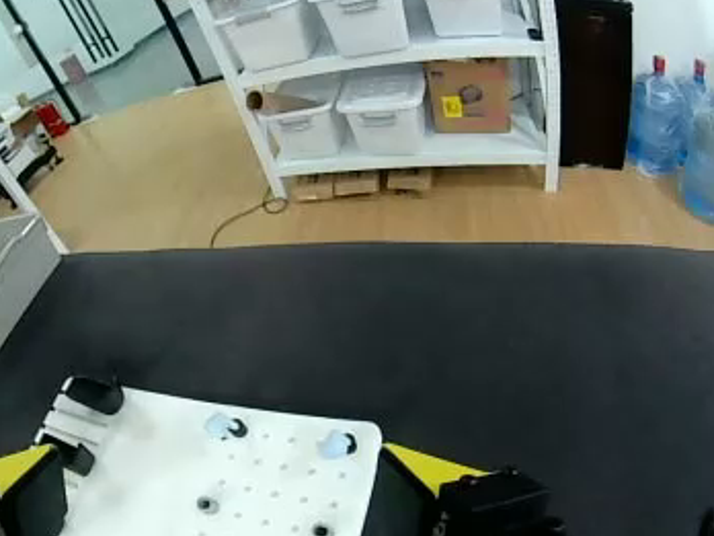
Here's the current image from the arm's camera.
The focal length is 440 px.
Operator: I'm wondering how far the flat white perforated board located at 243,530 is from point 140,438.
Robot: about 0.12 m
Operator: I'm wondering how far point 554,107 is from point 431,19.
Robot: about 0.50 m
Operator: I'm wondering how far point 518,177 is from point 528,107.
Robot: about 0.35 m
Operator: I'm wondering how far point 458,196 is from point 331,520.
Robot: about 1.50 m
Operator: What distance separates point 140,438 from the camera?
Robot: about 0.29 m
Operator: the camera and point 431,19 less than 2 m apart? Reply YES or NO.
Robot: YES
Operator: Find the depth of point 528,107.
Robot: about 1.70 m
Operator: So how far away from us is point 331,520 in this picture?
Robot: about 0.23 m
